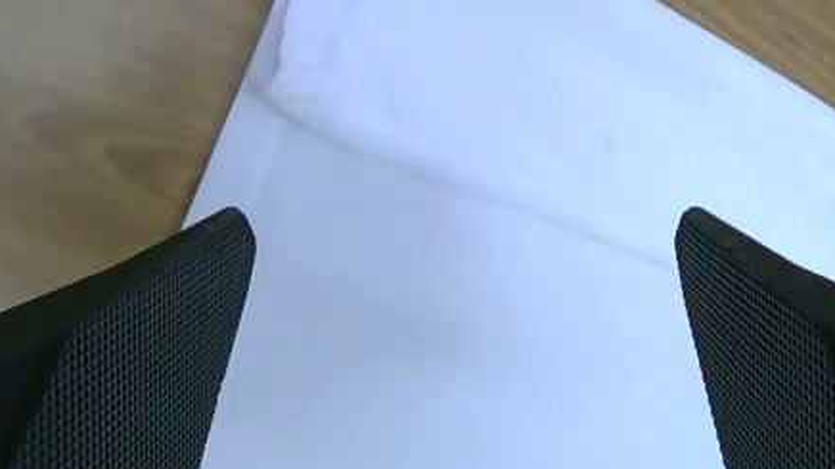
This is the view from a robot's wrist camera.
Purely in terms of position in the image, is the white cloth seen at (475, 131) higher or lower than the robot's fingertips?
higher

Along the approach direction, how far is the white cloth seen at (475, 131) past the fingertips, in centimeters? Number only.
10.3

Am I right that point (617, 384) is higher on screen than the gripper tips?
no

